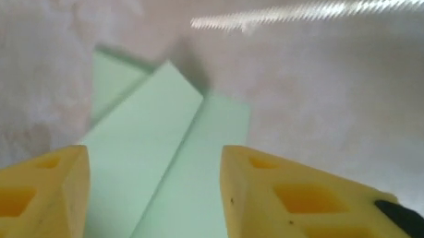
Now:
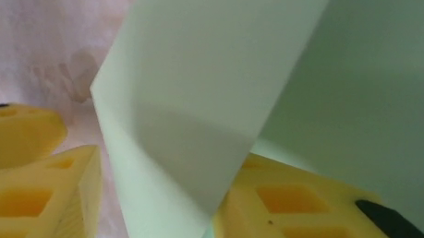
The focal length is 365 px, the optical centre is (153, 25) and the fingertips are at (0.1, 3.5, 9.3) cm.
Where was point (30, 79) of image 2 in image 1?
[1, 142]
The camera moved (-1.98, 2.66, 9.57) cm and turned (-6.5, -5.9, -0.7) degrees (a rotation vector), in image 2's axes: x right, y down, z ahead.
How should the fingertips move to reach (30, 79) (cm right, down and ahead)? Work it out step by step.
Match in image 1: (1, 142)
Lens distortion: small, but the shift is too small to rely on once the turn is undone
Depth by eye ≈ 22.1 cm
Right of the camera = (x - centre x) × depth / focal length = (30 - 153) × 22.1 / 365 = -7.4 cm
Down from the camera = (y - centre y) × depth / focal length = (79 - 25) × 22.1 / 365 = 3.3 cm
From the fingertips = (right, down, depth) - fingertips = (-7.4, 3.3, 22.1) - (0.1, 3.5, 9.3) = (-7.5, -0.2, 12.8) cm
Would closing now pinch that exact spot? no
